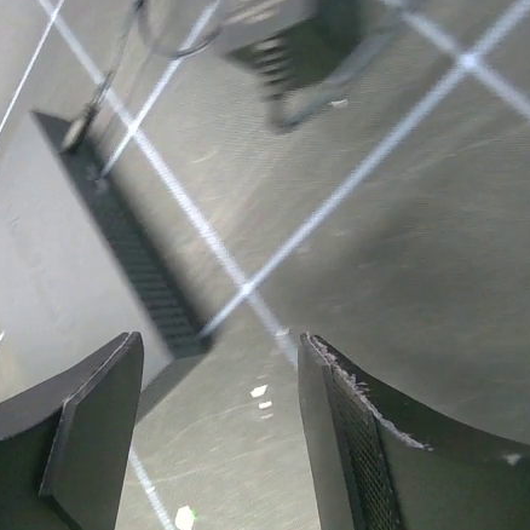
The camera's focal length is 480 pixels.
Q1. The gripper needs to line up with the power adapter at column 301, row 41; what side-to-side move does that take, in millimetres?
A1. 24 right

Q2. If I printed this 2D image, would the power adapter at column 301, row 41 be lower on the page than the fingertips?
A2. no

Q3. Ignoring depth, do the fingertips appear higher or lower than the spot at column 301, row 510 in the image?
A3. higher

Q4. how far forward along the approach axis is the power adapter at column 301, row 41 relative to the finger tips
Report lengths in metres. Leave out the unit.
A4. 0.061

